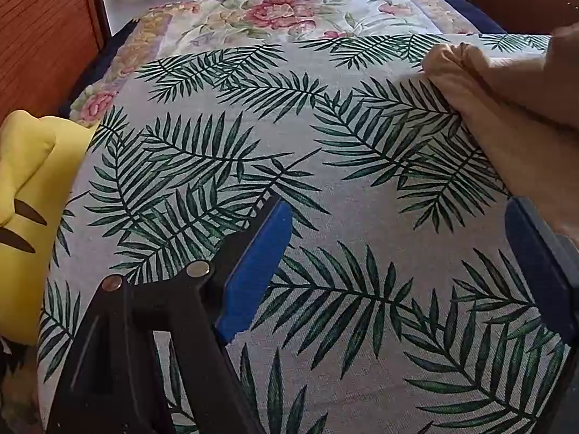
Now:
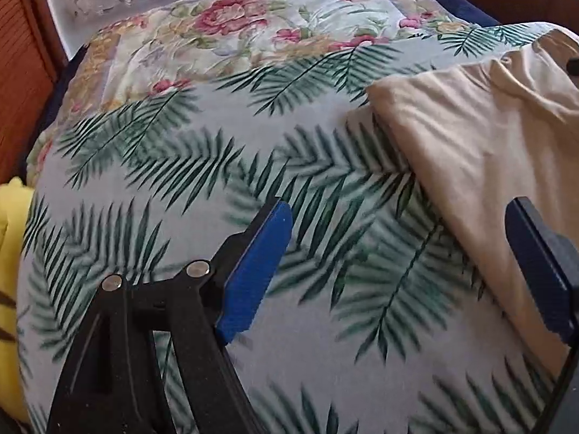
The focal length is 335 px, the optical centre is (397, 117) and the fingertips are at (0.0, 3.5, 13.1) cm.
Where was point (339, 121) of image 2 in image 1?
[402, 79]
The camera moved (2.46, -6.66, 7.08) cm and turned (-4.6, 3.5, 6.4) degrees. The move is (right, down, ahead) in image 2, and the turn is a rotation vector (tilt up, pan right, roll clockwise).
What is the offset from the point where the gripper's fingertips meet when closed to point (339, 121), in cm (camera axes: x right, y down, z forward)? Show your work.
Same point in image 1: (402, 79)
Lens distortion: small
With the camera's turn undone = (402, 79) rotated by (4.6, -3.5, -6.4) degrees = (376, 52)
Parallax in y = 52 - 121 = -69 px
Pixels from centre = 52 - 117 = -65 px
Depth = (focal length · move down - pixels from centre · move ahead) / parallax = (335 · (-6.66) - (-65) · 7.08) / (-69) = (-2231.1 - (-460.2)) / (-69) = -1770.9 / (-69) = 25.7 cm
Right of the camera = (x - centre x) · depth / focal length = (339 - 397) · 25.7 / 335 = -4.4 cm
Down from the camera = (y - centre y) · depth / focal length = (121 - 117) · 25.7 / 335 = 0.3 cm
From the fingertips = (right, down, depth) - fingertips = (-4.4, 0.3, 25.7) - (0.0, 3.5, 13.1) = (-4.4, -3.2, 12.6) cm
Between the fingers? no
